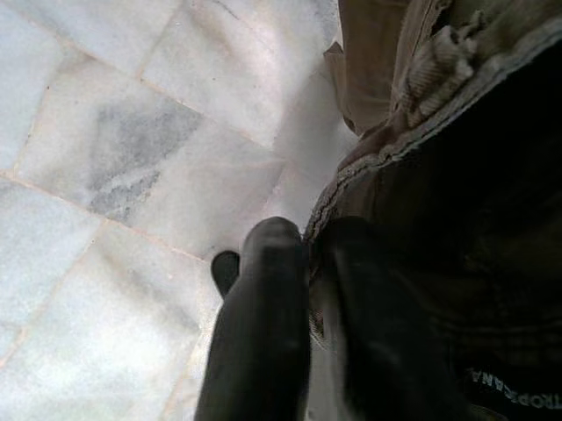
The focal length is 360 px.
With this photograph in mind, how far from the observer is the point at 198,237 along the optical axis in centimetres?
64.8

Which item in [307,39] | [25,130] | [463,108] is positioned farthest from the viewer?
[307,39]

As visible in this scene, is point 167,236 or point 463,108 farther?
point 167,236

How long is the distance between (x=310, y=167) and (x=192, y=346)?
407mm

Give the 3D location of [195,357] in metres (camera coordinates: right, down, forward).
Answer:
(-0.164, 0.273, 0.647)

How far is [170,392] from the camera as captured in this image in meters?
0.639

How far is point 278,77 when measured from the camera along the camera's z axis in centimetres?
68.2

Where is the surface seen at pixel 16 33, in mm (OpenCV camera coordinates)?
(-440, -289, 576)

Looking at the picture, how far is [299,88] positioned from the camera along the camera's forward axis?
696mm

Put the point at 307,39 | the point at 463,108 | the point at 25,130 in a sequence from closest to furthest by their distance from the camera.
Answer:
1. the point at 463,108
2. the point at 25,130
3. the point at 307,39

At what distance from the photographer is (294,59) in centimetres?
68.8

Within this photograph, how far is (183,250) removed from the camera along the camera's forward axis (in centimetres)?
64.1

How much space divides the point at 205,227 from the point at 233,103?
238 mm

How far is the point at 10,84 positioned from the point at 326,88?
55.3 centimetres

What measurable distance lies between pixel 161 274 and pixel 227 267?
0.121 metres

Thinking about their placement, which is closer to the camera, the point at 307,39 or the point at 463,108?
the point at 463,108

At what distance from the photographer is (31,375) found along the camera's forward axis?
0.588m

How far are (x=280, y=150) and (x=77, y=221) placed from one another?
38.6cm

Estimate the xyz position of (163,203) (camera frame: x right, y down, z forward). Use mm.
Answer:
(-219, -10, 640)

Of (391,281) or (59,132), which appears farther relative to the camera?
(59,132)

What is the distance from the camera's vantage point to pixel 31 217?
591 millimetres

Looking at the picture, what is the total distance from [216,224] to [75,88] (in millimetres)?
335

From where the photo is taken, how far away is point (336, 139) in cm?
72.0
